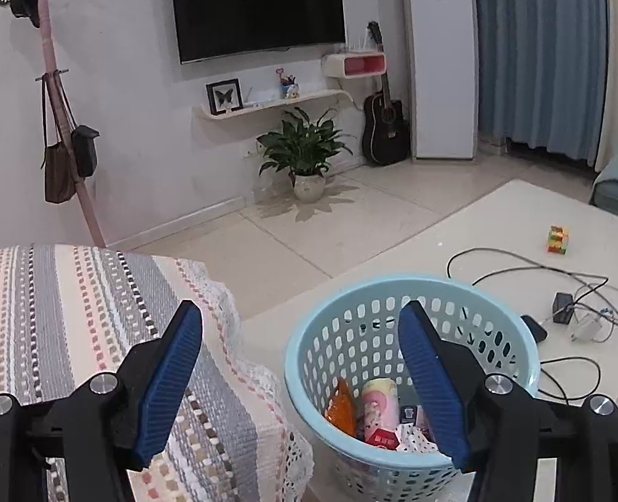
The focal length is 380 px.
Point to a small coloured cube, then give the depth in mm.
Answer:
(558, 239), 868 mm

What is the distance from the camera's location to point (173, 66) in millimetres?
1663

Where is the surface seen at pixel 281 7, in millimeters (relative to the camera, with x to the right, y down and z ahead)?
(-152, -1345, 1786)

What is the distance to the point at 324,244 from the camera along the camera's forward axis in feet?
5.959

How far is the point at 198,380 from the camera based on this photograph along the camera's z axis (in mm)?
265

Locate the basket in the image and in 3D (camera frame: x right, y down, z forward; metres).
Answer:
[347, 341], at (0.050, 0.119, 0.487)

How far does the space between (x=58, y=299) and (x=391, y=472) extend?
384 mm

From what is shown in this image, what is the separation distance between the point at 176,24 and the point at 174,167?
29.66 inches

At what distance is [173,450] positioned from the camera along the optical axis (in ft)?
0.702

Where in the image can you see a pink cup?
(380, 408)

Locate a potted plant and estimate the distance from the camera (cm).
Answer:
(304,150), 200.0 cm

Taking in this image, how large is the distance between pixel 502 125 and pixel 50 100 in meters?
2.843

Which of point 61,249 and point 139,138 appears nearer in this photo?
point 61,249

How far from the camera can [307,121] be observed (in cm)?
216.7

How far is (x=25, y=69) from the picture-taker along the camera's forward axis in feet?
4.007

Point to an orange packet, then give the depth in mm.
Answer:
[342,404], 472 mm

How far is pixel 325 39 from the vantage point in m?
2.030

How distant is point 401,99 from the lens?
8.533ft

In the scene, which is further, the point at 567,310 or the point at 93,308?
the point at 567,310

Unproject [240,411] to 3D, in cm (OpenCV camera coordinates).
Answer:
(-5.0, 11.9, 25.9)

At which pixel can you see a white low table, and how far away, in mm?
(488, 211), 1117 mm

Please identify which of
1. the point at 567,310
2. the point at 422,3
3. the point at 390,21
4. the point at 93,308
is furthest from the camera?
the point at 390,21

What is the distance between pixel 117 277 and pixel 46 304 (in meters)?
0.091
